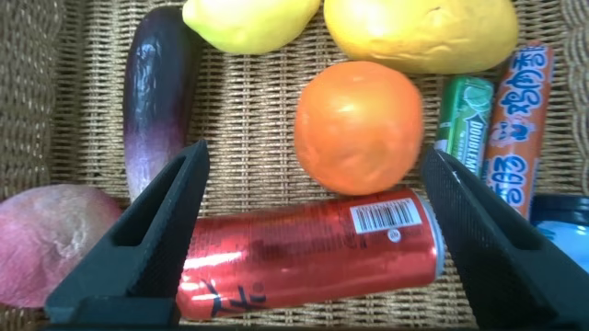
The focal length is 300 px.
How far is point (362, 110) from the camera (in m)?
0.154
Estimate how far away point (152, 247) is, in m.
0.077
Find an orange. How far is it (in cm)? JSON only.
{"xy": [359, 124], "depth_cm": 15.4}
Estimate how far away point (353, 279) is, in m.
0.162
